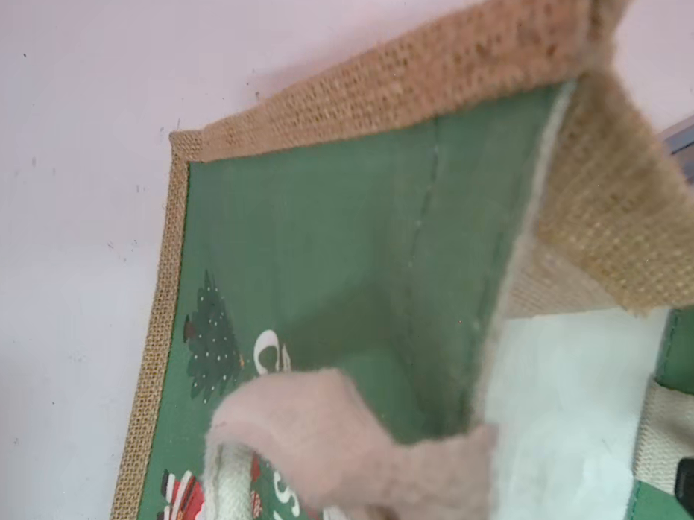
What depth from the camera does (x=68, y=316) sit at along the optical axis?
361 mm

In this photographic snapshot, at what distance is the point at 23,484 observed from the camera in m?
0.345

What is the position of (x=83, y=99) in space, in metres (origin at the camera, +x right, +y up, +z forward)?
(-0.175, 0.101, 0.396)

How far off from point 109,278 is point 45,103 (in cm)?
13.4

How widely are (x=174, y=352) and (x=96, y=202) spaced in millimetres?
133

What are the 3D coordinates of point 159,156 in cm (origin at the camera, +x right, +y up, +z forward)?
(-11.9, 6.2, 36.8)

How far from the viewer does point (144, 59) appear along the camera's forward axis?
0.389 metres

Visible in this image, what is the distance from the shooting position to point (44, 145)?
0.397 meters

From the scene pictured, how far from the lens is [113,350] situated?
0.347 metres

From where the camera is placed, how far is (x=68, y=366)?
13.91 inches

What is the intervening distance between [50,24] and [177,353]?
26.8 centimetres

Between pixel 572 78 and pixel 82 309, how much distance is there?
1.188ft

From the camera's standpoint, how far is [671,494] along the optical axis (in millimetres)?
188

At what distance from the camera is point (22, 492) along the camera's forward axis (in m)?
0.344

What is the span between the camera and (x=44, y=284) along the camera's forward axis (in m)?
0.372

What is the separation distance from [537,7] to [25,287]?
1.290 ft

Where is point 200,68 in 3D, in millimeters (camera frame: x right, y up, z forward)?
(-93, 120, 374)
